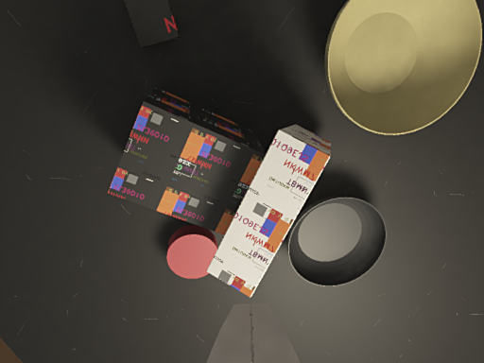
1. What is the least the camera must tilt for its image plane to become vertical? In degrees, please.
68
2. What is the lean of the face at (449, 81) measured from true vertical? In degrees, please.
28
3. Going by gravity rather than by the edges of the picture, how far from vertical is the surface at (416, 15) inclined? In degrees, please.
57
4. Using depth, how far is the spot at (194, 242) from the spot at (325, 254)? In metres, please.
0.17
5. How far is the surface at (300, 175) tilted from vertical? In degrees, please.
67
